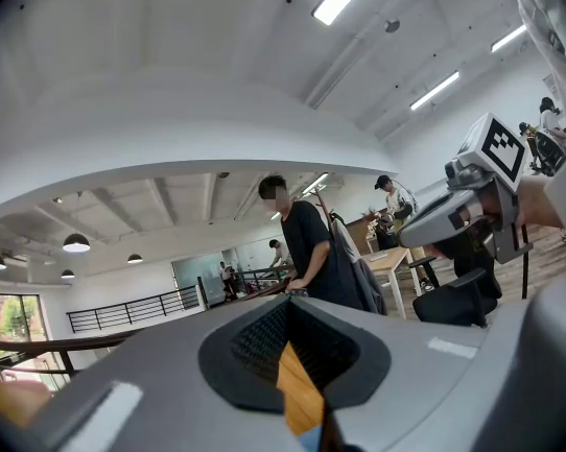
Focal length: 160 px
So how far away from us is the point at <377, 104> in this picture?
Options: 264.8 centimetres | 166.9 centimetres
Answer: 264.8 centimetres
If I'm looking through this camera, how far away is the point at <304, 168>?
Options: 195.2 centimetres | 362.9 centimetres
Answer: 195.2 centimetres
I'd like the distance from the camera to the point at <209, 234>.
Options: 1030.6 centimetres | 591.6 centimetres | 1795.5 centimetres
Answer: 591.6 centimetres
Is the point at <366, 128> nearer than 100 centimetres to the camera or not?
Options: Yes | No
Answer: No
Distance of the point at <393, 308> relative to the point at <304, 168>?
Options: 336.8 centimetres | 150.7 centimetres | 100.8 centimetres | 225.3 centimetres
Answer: 225.3 centimetres
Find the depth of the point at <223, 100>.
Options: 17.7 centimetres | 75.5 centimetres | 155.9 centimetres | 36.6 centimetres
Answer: 155.9 centimetres
